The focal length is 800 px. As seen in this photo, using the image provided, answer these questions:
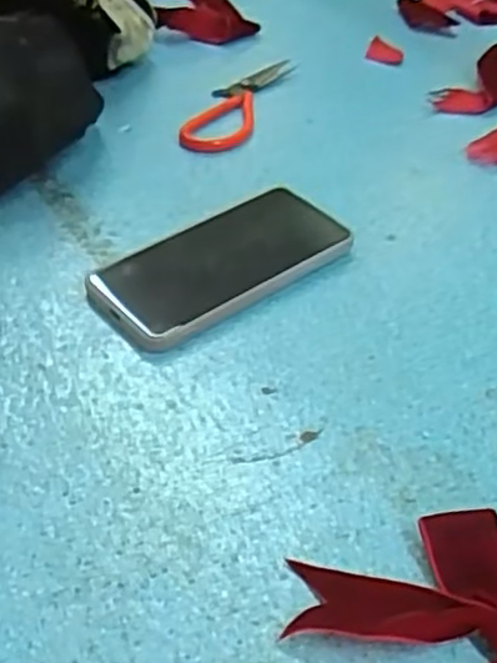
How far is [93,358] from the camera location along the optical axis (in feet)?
1.489

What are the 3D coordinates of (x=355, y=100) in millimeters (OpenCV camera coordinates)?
(90, -194, 697)

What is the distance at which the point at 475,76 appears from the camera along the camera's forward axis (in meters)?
0.713

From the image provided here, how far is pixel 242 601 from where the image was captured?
346mm

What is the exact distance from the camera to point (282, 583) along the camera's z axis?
0.353 m

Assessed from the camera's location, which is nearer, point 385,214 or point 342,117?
point 385,214

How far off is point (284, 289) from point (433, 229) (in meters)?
0.128

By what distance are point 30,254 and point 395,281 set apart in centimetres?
23.5

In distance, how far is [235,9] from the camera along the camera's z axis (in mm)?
783

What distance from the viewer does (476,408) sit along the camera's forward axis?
1.435ft

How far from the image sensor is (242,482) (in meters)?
0.394

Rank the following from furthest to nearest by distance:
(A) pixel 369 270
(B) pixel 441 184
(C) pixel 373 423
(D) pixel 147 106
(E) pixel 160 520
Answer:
(D) pixel 147 106 > (B) pixel 441 184 > (A) pixel 369 270 > (C) pixel 373 423 > (E) pixel 160 520

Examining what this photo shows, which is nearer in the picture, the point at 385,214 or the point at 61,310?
the point at 61,310

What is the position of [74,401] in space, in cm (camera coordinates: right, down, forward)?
(-9.4, 3.8, 43.1)

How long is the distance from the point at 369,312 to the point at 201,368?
111mm

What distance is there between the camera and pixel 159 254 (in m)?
0.513

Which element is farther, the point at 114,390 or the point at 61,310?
the point at 61,310

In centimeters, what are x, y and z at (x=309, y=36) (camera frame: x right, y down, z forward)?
(5.7, -27.4, 77.6)

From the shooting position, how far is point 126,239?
536 mm

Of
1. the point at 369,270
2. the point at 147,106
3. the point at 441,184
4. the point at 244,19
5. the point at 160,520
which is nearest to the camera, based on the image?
the point at 160,520

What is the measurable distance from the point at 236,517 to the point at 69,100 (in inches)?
12.58

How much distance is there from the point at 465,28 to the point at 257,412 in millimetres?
543

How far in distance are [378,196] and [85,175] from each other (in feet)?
0.698
